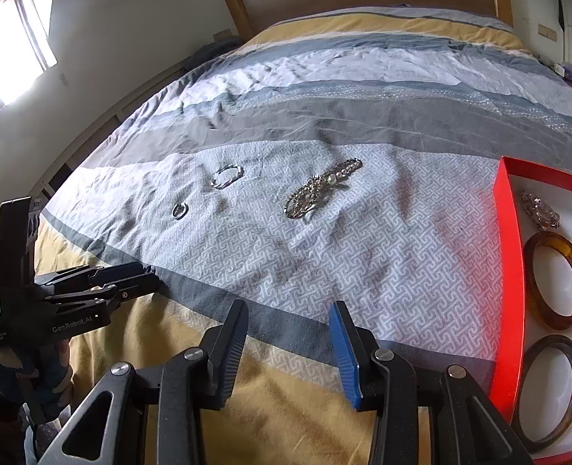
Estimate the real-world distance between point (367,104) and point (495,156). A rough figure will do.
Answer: roughly 19cm
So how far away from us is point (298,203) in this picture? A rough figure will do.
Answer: roughly 22cm
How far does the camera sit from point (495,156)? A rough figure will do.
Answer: roughly 18cm
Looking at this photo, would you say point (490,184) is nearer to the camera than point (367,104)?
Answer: yes
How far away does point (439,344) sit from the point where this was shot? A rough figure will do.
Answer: roughly 11cm
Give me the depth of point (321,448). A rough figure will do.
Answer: roughly 10cm
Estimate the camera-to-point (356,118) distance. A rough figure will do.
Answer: roughly 29cm
